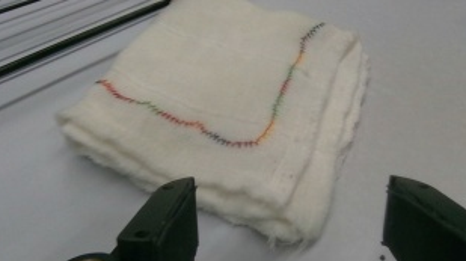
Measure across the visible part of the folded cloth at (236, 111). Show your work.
Real size ≈ 13.6 cm
Endpoints: (110, 69), (349, 150)
Apparent size = √((349 − 110)² + (150 − 69)²) = 252 px
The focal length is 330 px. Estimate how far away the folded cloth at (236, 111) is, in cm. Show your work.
Distance from the camera = focal length × real size / apparent size = 330 × 13.6 / 252 = 17.8 cm
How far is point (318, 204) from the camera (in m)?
0.151
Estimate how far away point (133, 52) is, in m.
0.184
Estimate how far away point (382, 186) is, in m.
0.173
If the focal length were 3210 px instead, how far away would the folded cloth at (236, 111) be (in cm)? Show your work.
Distance from the camera = focal length × real size / apparent size = 3210 × 13.6 / 252 = 173.2 cm
